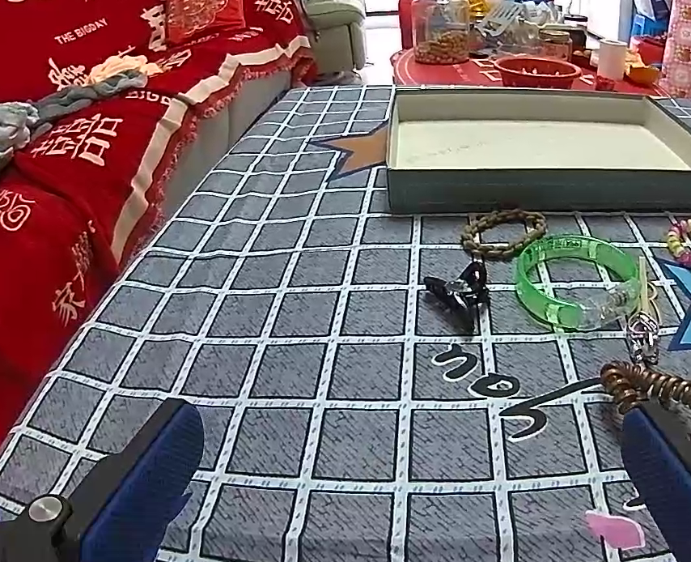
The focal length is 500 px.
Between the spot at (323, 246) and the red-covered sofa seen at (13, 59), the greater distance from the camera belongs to the red-covered sofa seen at (13, 59).
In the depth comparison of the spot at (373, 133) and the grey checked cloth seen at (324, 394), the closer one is the grey checked cloth seen at (324, 394).
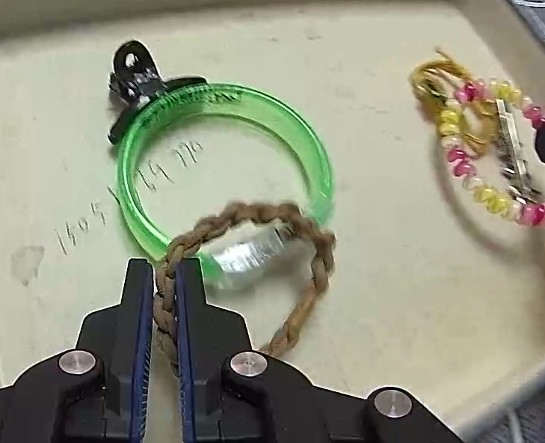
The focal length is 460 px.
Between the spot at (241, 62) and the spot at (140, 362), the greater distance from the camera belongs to the spot at (241, 62).
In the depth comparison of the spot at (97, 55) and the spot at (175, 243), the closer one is the spot at (175, 243).
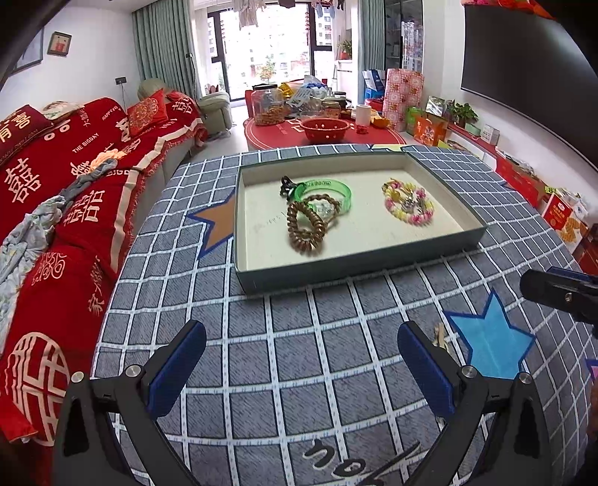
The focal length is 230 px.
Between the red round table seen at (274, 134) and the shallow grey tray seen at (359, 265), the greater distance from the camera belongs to the red round table.
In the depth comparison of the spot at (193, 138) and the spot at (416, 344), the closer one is the spot at (416, 344).
